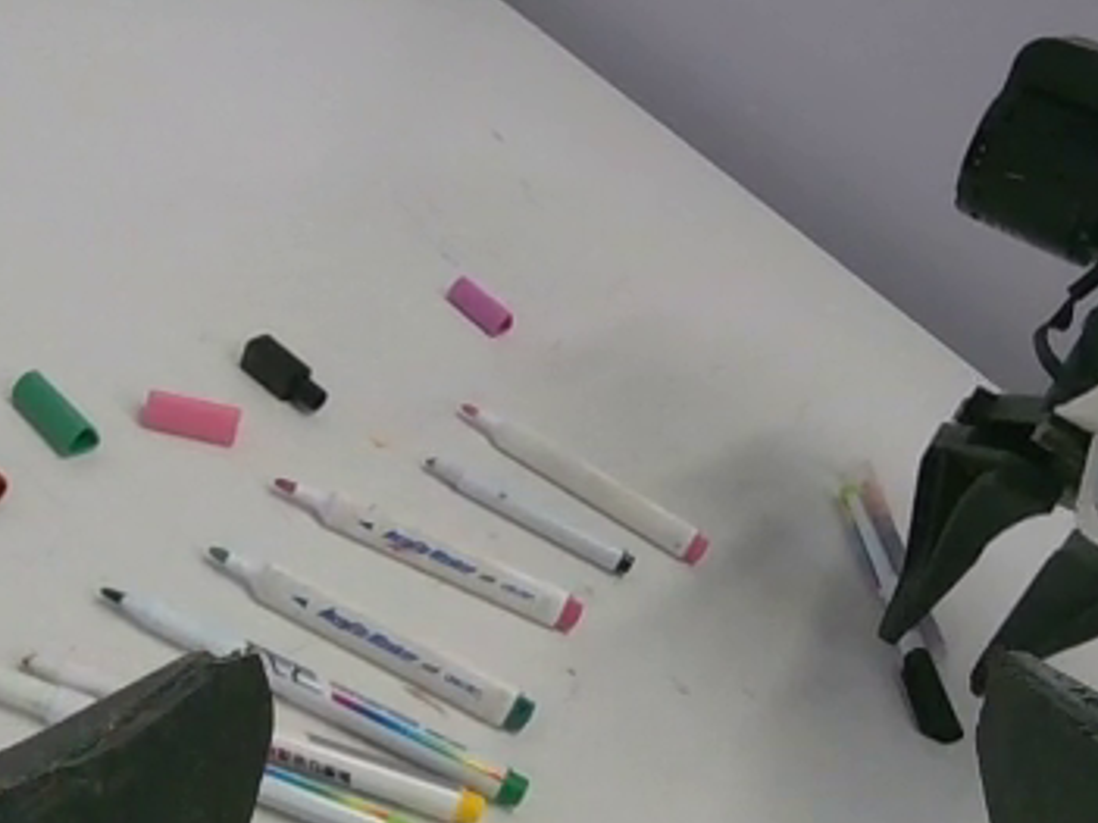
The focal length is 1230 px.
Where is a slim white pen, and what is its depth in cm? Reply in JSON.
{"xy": [527, 445], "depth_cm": 48.1}
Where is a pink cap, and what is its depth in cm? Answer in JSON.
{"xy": [208, 420], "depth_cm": 41.5}
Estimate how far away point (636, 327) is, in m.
0.605
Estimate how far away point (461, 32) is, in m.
0.782
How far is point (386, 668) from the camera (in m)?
0.381
